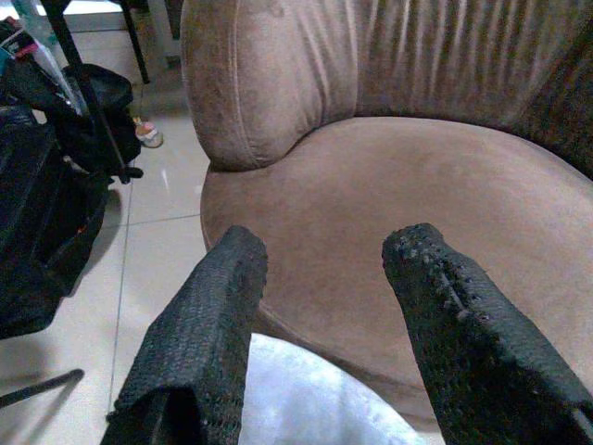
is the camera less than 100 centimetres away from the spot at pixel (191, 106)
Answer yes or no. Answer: yes
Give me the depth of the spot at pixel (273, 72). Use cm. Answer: 56.7
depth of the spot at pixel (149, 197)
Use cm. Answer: 116.1
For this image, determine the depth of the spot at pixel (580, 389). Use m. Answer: 0.055
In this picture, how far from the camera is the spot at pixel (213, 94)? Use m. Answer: 0.538
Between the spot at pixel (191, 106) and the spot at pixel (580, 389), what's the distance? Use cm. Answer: 58.0
